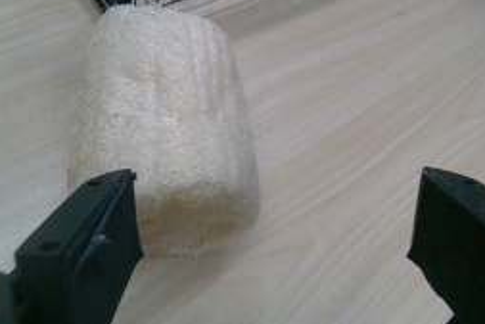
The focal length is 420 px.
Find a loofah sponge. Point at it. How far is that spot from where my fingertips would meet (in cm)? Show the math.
Where the fingertips would meet: pixel (271, 196), depth ≈ 11.4 cm
Loofah sponge: pixel (160, 125), depth ≈ 12.6 cm
Forward = object depth - fingertip depth = 12.6 - 11.4 = 1.2 cm
Right of the fingertips ≈ -3.3 cm
Down from the fingertips ≈ -2.1 cm
Total distance = √(forward² + right² + down²) = √(1.2² + (-3.3)² + (-2.1)²) = 4.1 cm
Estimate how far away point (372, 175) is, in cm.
22.1
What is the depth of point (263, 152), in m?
0.21
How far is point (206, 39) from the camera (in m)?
0.15
